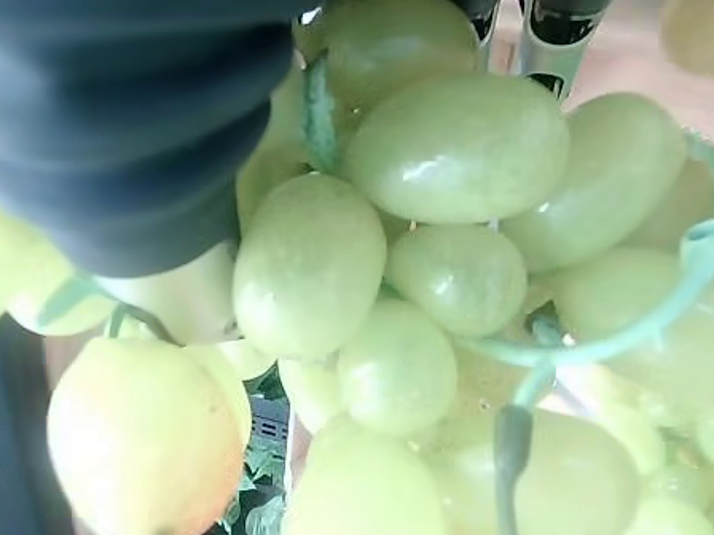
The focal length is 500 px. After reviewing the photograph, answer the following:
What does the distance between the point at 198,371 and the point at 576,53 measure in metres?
0.103

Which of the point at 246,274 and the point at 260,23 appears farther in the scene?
the point at 246,274

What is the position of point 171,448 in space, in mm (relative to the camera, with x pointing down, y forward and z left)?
(30, 87, 31)

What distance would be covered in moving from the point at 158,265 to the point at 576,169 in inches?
2.51

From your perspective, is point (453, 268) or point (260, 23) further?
point (453, 268)

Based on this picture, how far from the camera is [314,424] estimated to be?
0.093 metres

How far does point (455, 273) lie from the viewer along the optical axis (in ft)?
0.248

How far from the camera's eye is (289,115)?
79 mm

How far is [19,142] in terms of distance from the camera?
0.048m

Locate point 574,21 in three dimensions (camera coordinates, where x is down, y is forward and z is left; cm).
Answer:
(-4.9, 9.8, -4.3)

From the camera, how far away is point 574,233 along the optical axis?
8.1 centimetres

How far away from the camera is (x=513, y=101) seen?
0.067 meters

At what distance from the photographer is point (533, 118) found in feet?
0.220

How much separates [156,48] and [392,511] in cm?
6.8

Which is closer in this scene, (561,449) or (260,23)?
(260,23)

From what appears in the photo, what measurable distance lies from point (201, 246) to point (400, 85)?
0.126ft

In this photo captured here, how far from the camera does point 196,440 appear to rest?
3.53 inches

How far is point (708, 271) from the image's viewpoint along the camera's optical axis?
0.244ft

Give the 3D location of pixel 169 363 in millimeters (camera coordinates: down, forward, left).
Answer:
(16, 88, 32)

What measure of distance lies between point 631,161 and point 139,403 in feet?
0.290

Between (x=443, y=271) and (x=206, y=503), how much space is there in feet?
0.198
